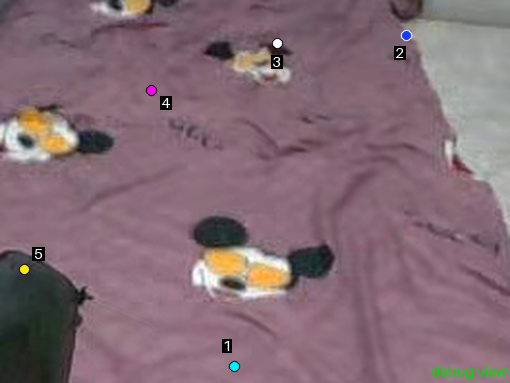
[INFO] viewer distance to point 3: 1143 millimetres.
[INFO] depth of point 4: 997 millimetres.
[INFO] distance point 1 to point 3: 643 millimetres.
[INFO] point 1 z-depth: 601 millimetres.
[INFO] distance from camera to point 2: 1229 millimetres.
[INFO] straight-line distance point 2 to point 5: 1195 millimetres.
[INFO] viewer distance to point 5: 88 millimetres.
